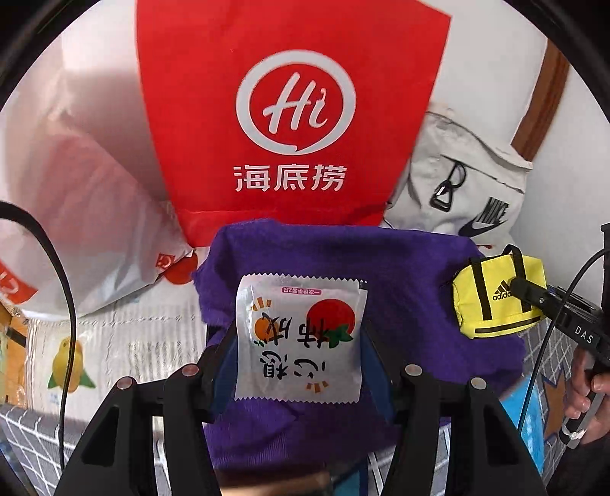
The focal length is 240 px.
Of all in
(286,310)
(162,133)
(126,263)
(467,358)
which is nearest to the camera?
(286,310)

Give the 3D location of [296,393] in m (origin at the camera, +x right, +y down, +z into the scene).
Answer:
(-0.002, 0.065, 0.106)

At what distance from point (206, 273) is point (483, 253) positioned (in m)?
0.427

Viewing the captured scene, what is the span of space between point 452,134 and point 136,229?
1.142 ft

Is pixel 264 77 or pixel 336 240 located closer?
pixel 264 77

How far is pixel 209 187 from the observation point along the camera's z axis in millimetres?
186

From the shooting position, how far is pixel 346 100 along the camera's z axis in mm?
136

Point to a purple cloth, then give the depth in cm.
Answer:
(411, 274), 25.5 cm

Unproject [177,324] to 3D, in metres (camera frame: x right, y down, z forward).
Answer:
(-0.117, 0.057, 0.195)

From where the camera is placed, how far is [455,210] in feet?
0.796

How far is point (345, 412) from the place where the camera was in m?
0.151

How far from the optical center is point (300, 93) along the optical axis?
129 millimetres

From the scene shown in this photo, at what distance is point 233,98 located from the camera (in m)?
0.124

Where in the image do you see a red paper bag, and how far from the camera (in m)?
[293,114], 0.142 m

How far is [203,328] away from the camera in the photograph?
7.78 inches

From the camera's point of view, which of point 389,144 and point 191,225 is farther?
point 191,225

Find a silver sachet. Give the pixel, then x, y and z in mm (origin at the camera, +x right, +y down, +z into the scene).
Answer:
(301,305), at (0, 19, 106)

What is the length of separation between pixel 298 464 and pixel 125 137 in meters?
0.379

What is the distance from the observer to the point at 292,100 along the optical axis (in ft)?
0.435

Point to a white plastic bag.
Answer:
(95,229)

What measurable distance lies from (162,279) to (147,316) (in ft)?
0.142
